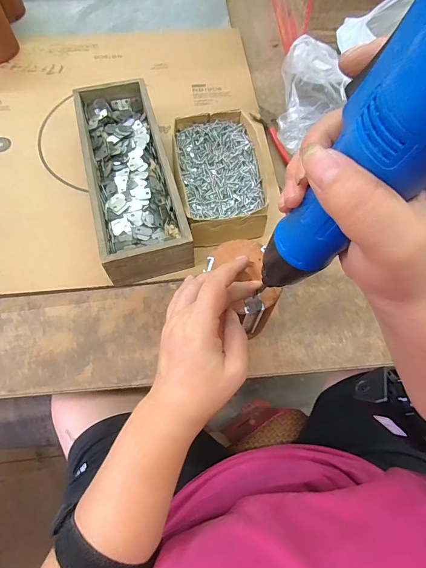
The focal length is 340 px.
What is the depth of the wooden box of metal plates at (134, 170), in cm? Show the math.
Edges: (110, 83), (152, 277)
Real span: about 25.9 cm
Span in pixels = sqrt((152 - 110)^2 + (277 - 83)^2) = 198 px
Distance = focal length * real span / span in pixels = 340 * 25.9 / 198 = 44.5 cm
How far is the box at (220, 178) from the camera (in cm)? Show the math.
Edges: (205, 114), (231, 239)
Real span: about 17.0 cm
Span in pixels = sqrt((231 - 205)^2 + (239 - 114)^2) = 128 px
Distance = focal length * real span / span in pixels = 340 * 17.0 / 128 = 45.2 cm
